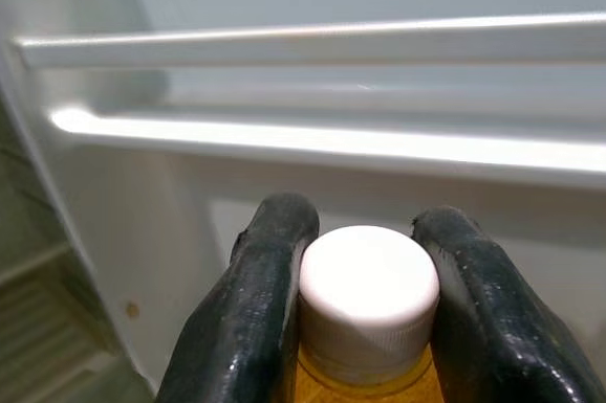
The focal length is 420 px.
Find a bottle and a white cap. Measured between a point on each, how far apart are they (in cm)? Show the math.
Bottle: pixel (368, 395), depth ≈ 7.8 cm
White cap: pixel (368, 278), depth ≈ 7.6 cm
Difference across the image ≈ 2.2 cm
Depth difference = 7.8 - 7.6 = 0.2 cm
Straight-line distance = √(difference across the image² + depth difference²) = √(2.2² + 0.2²) = 2.2 cm
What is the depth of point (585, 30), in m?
0.11
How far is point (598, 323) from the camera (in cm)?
20.7
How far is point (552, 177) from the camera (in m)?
0.13
